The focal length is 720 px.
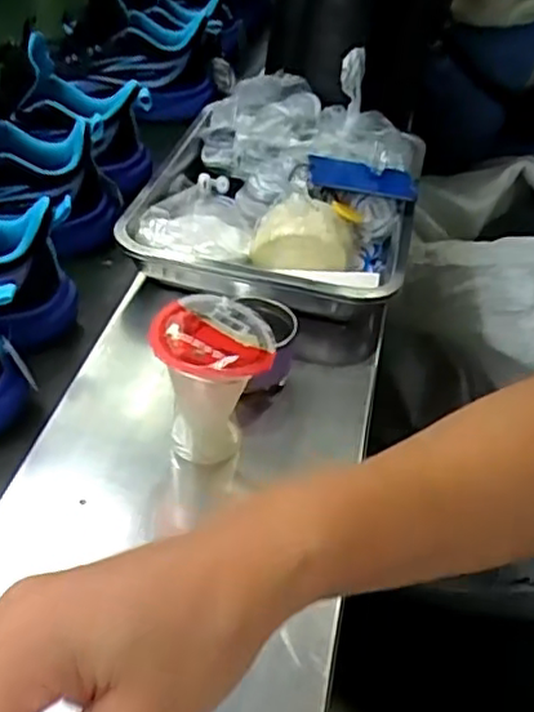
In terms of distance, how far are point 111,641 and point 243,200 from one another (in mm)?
611

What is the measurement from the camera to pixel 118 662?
0.623 feet

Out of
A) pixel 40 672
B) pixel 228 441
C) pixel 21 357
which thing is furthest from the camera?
pixel 21 357

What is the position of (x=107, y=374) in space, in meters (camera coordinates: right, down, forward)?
(-0.144, 0.017, 0.648)

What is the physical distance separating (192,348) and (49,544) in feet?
1.132

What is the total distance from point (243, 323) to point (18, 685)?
33.2 centimetres

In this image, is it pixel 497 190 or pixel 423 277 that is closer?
pixel 423 277

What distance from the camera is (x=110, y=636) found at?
19.1 centimetres

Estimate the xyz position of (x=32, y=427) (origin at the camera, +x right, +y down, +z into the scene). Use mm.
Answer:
(-187, 57, 570)

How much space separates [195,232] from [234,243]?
0.037 metres

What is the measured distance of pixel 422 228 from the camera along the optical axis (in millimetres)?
1208

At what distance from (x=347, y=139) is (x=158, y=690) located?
2.257 feet

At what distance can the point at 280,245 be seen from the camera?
2.173 ft

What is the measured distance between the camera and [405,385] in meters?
1.022

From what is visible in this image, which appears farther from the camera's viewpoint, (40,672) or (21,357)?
(21,357)

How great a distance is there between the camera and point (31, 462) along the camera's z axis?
2.200ft

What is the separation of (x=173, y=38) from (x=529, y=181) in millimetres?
721

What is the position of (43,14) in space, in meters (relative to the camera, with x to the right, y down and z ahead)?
(-0.648, -0.984, 2.156)

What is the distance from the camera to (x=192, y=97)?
3.353 feet

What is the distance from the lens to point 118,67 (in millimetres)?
1017

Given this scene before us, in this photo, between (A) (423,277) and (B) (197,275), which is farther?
(A) (423,277)

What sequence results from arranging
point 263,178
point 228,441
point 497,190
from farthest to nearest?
point 497,190, point 263,178, point 228,441

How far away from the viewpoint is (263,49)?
1.205m
